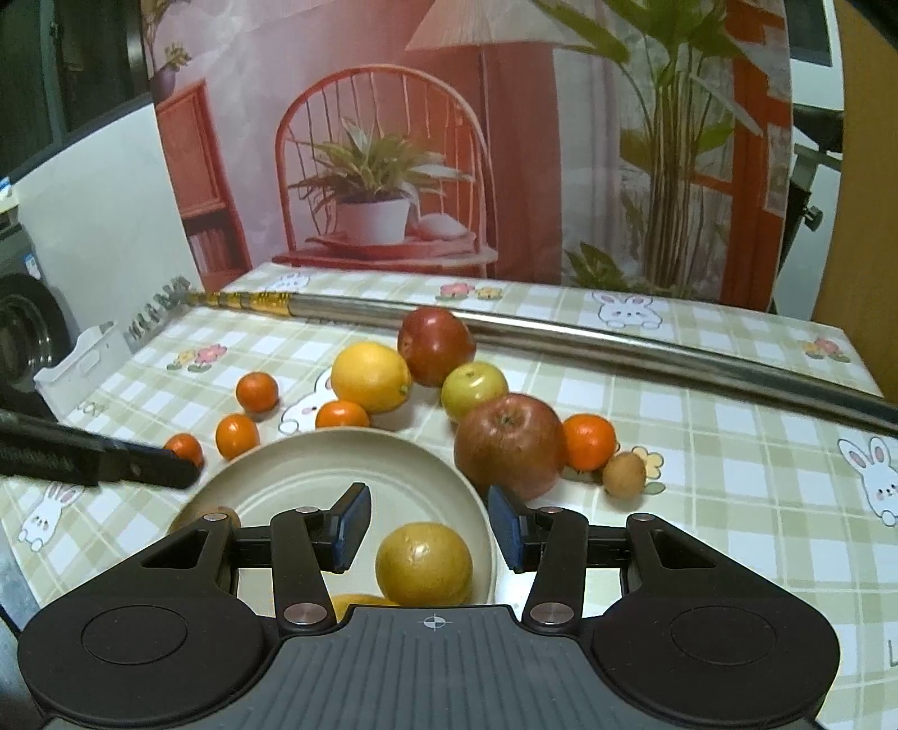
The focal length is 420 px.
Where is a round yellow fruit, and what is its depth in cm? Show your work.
Location: (369, 373)
Endpoints: (335, 359), (408, 394)
Size in pixels = √((408 - 335)² + (394 - 359)²) = 81 px
Real size ≈ 6.1 cm
Depth = focal length · real size / size in pixels = 420 · 6.1 / 81 = 31.6 cm
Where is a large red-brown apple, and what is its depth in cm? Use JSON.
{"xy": [509, 442], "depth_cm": 22.0}
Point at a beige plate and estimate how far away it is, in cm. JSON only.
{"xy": [301, 470], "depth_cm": 27.2}
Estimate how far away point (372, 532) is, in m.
0.235
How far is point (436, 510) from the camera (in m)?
0.237
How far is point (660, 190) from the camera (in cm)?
51.6
